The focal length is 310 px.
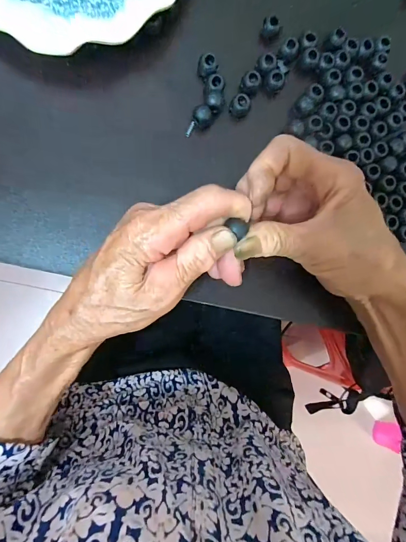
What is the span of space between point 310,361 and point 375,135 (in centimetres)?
76.1

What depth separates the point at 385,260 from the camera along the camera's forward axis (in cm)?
18.8

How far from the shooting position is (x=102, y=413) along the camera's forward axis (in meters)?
0.33

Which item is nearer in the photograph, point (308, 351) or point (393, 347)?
point (393, 347)

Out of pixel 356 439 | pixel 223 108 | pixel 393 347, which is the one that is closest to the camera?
pixel 393 347

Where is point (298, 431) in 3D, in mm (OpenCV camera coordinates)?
(210, 352, 692)

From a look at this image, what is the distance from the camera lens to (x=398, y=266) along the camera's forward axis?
0.634 ft

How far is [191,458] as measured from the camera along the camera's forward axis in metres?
0.26

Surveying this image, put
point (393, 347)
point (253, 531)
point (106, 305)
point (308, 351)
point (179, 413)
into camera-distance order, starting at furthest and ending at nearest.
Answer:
point (308, 351)
point (179, 413)
point (393, 347)
point (253, 531)
point (106, 305)

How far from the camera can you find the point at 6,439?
0.741ft

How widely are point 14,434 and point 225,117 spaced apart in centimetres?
29.0

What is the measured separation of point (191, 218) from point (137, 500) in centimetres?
18.3

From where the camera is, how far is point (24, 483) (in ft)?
0.85

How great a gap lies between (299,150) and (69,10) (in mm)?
192

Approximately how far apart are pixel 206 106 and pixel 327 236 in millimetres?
136

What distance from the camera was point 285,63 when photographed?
251 millimetres

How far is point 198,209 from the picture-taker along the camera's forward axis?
17.3cm

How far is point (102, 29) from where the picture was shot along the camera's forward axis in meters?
0.22

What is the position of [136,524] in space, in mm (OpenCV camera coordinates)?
(-39, 148, 184)

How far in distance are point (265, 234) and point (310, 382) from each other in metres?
0.67

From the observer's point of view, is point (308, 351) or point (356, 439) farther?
point (308, 351)

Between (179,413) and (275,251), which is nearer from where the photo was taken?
(275,251)

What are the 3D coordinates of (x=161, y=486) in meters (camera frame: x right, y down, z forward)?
(-0.028, 0.144, 0.210)
